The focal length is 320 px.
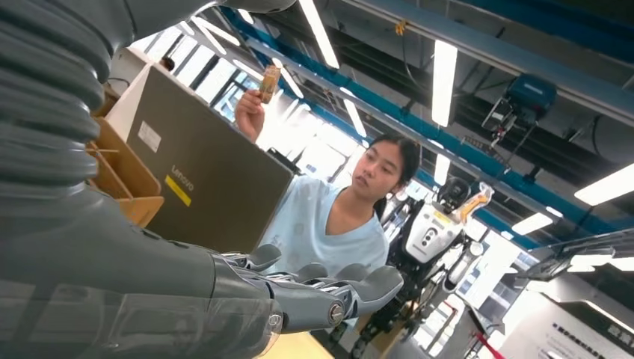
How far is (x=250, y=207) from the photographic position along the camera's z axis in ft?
1.370

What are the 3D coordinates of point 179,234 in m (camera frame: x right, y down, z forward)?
(-0.210, 0.078, 0.493)

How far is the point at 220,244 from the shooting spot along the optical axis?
0.448 meters

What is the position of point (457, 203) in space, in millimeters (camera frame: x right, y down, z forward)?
(836, 115, 1897)

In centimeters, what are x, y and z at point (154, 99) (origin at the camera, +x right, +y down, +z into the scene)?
(-26.3, -13.7, 52.3)

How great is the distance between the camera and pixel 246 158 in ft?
1.372

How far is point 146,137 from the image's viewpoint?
534 mm

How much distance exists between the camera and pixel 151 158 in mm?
528

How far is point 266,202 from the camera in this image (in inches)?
15.82

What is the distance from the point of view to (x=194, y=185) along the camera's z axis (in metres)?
0.473

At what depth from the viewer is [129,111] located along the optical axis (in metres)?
0.707

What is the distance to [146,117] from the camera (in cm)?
53.5
